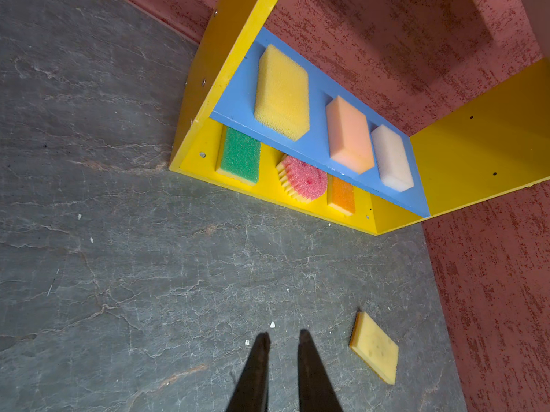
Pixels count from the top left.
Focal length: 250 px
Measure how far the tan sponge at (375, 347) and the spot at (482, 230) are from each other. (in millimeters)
535 mm
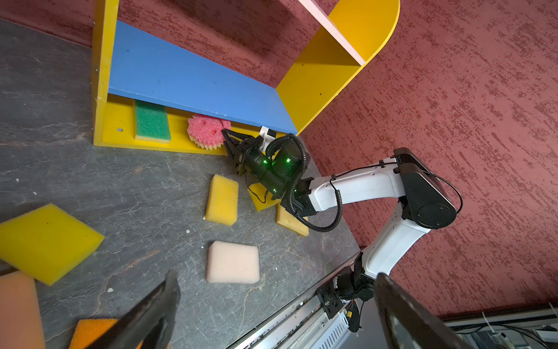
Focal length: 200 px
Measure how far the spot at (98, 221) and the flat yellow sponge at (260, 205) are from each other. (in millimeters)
348 mm
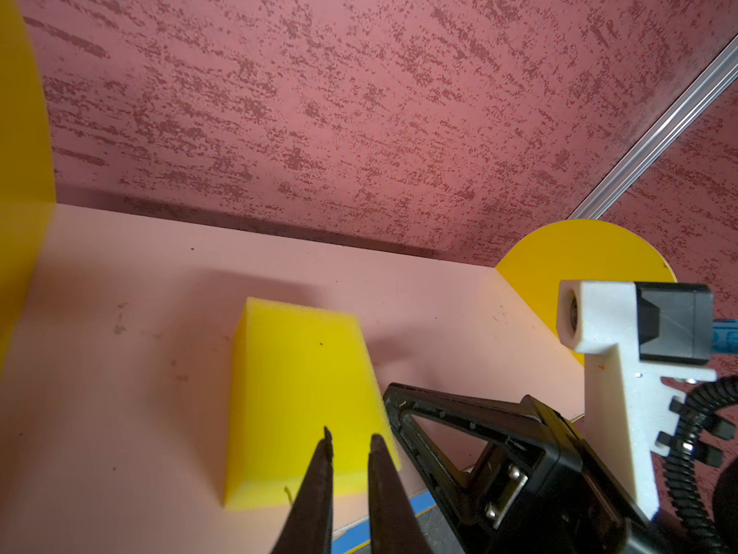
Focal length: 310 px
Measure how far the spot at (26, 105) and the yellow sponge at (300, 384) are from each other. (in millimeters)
171 mm
